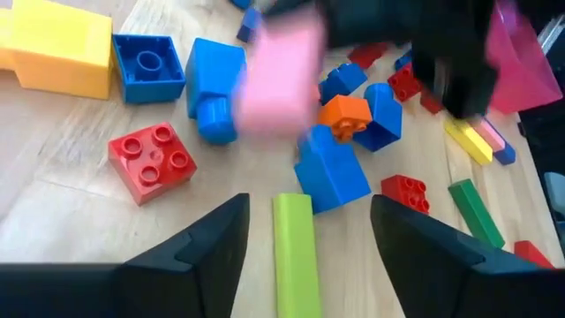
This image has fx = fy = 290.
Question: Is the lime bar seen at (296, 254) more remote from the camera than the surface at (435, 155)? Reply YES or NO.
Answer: NO

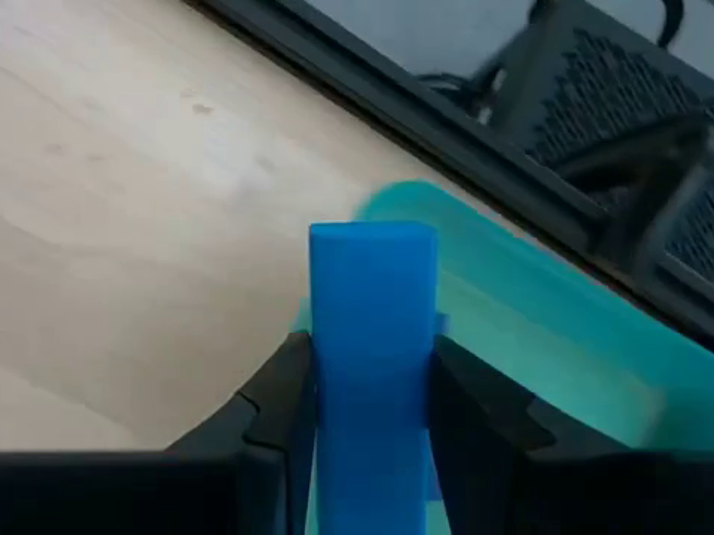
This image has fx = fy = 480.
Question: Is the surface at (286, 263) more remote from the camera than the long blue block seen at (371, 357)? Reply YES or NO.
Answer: YES

